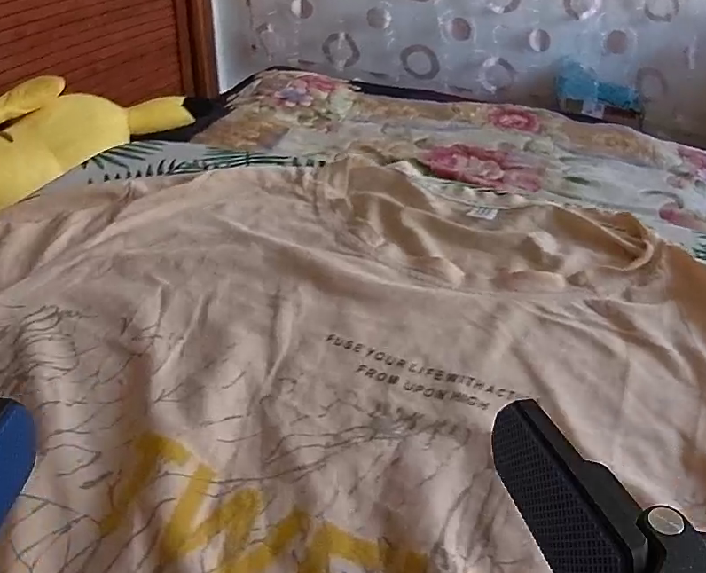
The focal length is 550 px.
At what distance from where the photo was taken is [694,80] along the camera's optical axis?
64.17 inches

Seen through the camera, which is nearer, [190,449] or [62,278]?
[190,449]

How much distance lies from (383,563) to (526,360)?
128 millimetres

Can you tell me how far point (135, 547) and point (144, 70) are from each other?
1210 millimetres

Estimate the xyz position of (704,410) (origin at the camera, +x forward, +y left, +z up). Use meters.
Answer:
(0.228, -0.177, -0.063)

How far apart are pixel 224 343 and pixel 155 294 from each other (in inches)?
2.33

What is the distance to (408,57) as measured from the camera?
198.4 cm

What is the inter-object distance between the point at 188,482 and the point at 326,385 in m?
0.080

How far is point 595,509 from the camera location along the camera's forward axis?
0.076 metres

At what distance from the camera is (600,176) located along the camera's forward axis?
1090 mm

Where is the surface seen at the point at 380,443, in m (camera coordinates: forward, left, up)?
(0.225, -0.013, -0.066)

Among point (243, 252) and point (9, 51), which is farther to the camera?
point (9, 51)

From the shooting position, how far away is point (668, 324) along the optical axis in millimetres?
281

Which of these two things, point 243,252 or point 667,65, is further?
point 667,65

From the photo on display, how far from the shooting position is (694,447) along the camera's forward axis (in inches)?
8.33

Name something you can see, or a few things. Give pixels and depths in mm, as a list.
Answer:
- beige T-shirt (356, 354): 267 mm

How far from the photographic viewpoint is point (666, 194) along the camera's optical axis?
1039 millimetres

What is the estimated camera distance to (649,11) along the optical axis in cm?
158.3
